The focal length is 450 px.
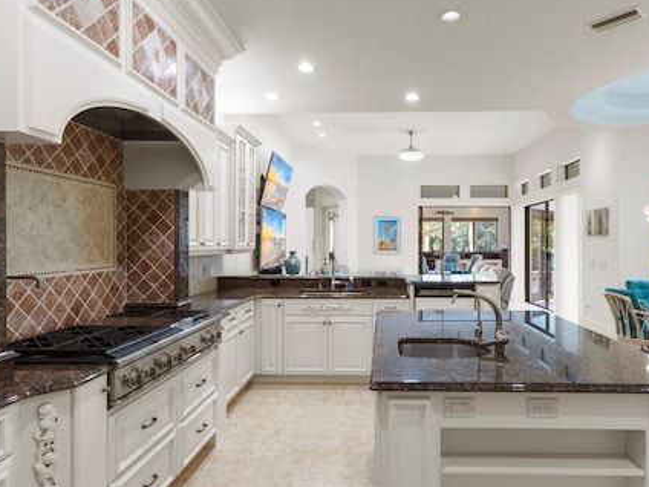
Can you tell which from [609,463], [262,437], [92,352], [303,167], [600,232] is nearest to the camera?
[609,463]

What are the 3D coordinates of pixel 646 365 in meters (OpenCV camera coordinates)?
(1.27, 0.48, 1.63)

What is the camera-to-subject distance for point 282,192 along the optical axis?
20.7ft

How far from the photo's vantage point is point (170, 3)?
2545mm

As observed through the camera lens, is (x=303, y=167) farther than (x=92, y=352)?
Yes

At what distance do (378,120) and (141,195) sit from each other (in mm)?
4322

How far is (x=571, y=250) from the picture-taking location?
716 cm

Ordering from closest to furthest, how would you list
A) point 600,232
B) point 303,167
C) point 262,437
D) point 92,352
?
1. point 92,352
2. point 262,437
3. point 600,232
4. point 303,167

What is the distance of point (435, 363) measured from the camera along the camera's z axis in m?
1.71

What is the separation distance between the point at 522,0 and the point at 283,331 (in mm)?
3328

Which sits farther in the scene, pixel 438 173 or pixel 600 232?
pixel 438 173

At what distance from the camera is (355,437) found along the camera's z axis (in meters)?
3.21

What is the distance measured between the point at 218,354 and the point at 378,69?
97.7 inches

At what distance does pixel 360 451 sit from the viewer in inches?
118

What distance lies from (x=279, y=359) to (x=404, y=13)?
319 cm

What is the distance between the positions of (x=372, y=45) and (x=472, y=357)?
7.58 feet

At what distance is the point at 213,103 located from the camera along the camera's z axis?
10.8ft

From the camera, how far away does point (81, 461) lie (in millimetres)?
1733

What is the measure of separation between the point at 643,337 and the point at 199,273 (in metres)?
4.52

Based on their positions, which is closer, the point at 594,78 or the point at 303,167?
the point at 594,78

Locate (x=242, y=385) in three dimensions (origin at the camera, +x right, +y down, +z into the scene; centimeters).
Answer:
(-69, 124, 401)

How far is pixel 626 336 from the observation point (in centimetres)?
447

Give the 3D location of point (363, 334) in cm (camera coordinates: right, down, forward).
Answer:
(40, 89, 434)
